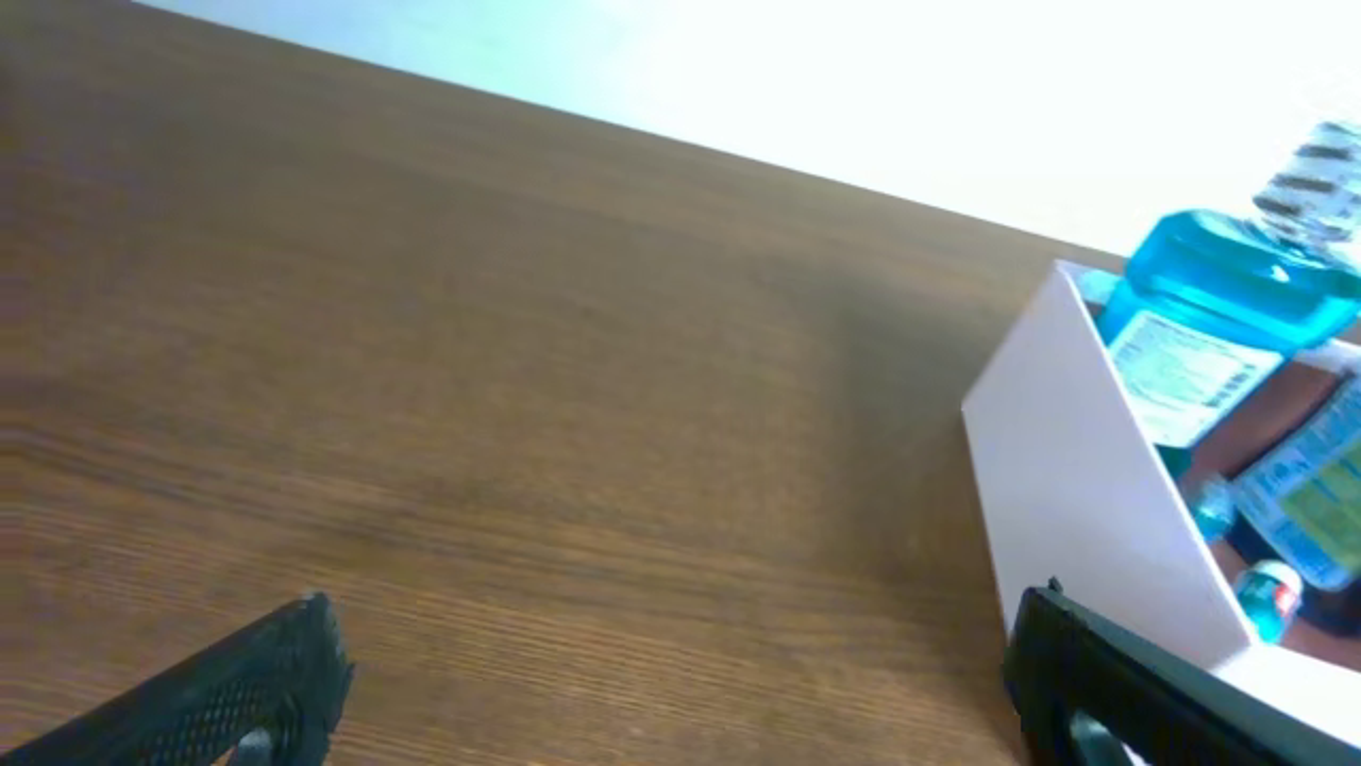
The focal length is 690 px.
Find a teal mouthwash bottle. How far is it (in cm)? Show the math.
Location: (1240, 288)
Edge pixels: (1200, 211), (1303, 347)
Size in pixels = sqrt((1303 - 1200)**2 + (347 - 211)**2) = 171 px
True size ~ 6.7 cm
Depth = focal length * true size / size in pixels = 690 * 6.7 / 171 = 27.0 cm
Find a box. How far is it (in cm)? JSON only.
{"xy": [1085, 511], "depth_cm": 23.8}
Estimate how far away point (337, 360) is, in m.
0.29
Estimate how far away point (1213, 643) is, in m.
0.17
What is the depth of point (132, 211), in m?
0.34
